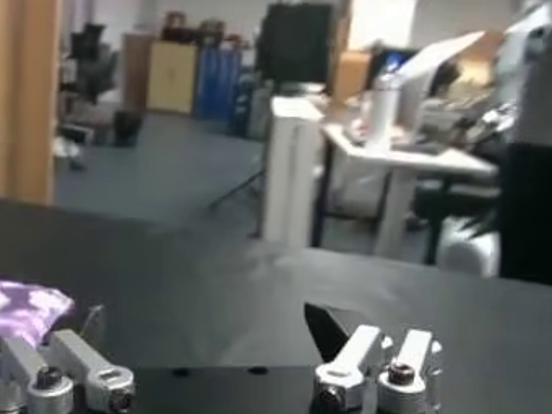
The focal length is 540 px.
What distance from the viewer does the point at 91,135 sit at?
4176 millimetres

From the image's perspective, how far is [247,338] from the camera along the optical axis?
16.46 inches

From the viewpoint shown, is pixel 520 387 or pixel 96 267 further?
pixel 96 267

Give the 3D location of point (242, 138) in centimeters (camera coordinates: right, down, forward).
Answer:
(-29.7, -58.4, 459.6)

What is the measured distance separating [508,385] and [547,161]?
58.9 centimetres

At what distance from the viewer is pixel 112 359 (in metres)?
0.371

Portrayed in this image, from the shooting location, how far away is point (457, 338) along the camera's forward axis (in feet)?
1.507

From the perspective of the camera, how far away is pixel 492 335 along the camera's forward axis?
46.9 centimetres

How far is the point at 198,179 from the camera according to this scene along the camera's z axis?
3.414m

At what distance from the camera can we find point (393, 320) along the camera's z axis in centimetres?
47.2

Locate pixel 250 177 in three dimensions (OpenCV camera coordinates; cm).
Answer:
(-17.6, -19.3, 354.9)

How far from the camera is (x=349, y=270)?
549 mm

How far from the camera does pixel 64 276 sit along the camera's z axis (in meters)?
0.469

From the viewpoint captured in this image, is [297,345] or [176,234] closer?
[297,345]

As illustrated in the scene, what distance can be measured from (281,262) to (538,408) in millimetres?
244

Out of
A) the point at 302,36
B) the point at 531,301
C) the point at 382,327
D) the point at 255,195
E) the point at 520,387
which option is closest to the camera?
the point at 520,387

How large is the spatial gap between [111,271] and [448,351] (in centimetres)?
29.3

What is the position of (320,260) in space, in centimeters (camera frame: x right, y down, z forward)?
(4.3, 5.4, 56.6)

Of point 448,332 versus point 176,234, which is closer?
point 448,332

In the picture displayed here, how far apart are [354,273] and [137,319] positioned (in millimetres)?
225

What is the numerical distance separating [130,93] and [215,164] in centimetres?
255.6

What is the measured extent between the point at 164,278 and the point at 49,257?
120 mm

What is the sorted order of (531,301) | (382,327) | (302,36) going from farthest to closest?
(302,36)
(531,301)
(382,327)
